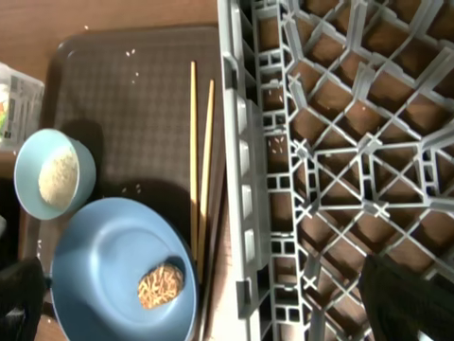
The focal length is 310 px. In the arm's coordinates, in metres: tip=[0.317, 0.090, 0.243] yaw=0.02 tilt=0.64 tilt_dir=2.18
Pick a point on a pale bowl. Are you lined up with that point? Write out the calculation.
Pale bowl: pixel (22, 180)
Spot straight below the gripper: (293, 223)
Gap right in the picture ≈ -0.367 m
Gap up in the picture ≈ 0.045 m
Picture right, in the arm's axes = (cos(yaw), sin(yaw)) = (cos(0.02), sin(0.02)) = (1.000, 0.020)
Picture up, in the arm's axes = (-sin(yaw), cos(yaw)) = (-0.020, 1.000)
Move = gap right * picture right + gap up * picture up = -0.367 * (1.000, 0.020) + 0.045 * (-0.020, 1.000) = (-0.368, 0.038) m
Target = tip + move = (0.317, 0.090) + (-0.368, 0.038) = (-0.051, 0.128) m
Length of the move = sqrt((-0.368)^2 + 0.038^2) = 0.370 m
Lined up (within 0.02 m)? 0.370 >= 0.02, so no
